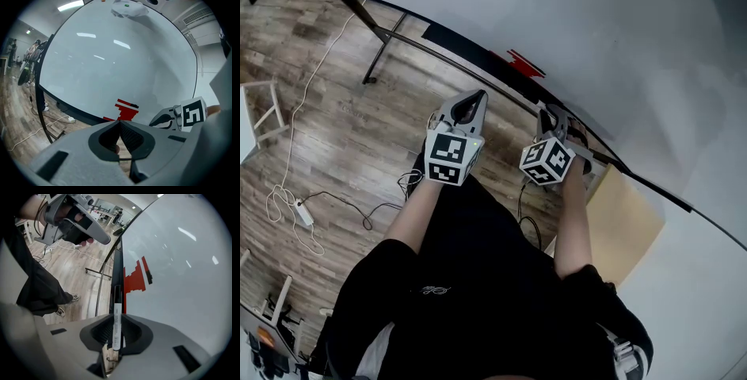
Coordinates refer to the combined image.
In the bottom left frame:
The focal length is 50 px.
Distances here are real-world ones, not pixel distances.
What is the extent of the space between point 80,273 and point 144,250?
107.4 cm

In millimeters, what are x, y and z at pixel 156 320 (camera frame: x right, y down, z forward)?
(72, 63, 79)

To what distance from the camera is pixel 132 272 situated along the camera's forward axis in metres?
0.175

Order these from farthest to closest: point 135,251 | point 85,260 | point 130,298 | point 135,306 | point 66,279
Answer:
point 85,260 > point 66,279 > point 135,251 > point 130,298 > point 135,306

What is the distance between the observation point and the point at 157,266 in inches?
4.05

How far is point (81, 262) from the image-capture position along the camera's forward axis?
3.151 ft

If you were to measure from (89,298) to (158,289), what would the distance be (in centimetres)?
95.7

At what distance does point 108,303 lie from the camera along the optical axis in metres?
1.023

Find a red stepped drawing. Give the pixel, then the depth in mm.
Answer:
(136,279), 156 mm

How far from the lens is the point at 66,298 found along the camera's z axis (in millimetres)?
529

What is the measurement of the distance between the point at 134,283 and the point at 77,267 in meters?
1.143

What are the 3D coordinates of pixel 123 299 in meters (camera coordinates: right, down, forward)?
(0.023, 0.043, 0.183)

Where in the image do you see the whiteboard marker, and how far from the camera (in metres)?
(116, 317), 0.108 metres

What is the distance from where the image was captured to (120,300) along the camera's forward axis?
0.116 meters

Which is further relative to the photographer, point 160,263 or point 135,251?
point 135,251

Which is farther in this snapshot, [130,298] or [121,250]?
[121,250]

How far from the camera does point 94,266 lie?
3.618ft

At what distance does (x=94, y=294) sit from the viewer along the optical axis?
92.3cm

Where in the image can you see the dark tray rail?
[118,270]

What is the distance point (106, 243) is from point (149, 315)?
0.189m
